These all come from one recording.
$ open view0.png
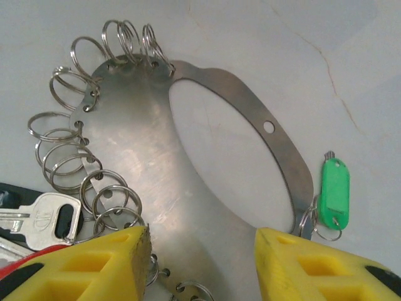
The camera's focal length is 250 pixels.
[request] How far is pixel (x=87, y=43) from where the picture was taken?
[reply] 14.2 cm
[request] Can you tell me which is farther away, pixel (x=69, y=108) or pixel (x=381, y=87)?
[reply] pixel (x=381, y=87)
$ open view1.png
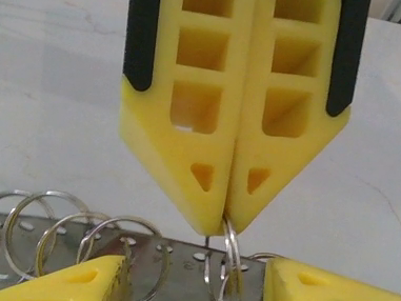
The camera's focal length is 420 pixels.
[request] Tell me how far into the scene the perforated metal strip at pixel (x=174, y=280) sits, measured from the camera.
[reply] 10.5 cm
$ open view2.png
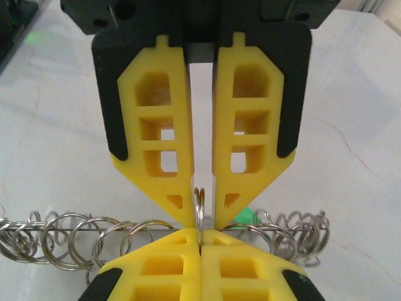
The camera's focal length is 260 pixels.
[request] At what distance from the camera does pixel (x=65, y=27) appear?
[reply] 38.3 cm
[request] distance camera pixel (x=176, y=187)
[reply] 8.4 cm
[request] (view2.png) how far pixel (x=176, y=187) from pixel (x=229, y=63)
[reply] 4.2 cm
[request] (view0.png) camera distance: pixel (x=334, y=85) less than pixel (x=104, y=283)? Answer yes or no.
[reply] no
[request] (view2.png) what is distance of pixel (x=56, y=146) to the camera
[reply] 24.5 cm
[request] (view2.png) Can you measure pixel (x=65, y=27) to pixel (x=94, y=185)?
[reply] 29.4 cm
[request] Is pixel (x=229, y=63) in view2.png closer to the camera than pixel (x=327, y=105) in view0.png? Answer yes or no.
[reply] yes
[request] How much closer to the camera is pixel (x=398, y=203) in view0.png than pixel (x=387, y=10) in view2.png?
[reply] 43.8 cm
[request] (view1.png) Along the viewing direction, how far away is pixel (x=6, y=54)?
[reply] 36.8 cm
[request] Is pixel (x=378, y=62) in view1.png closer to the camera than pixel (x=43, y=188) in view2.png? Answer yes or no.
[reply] no
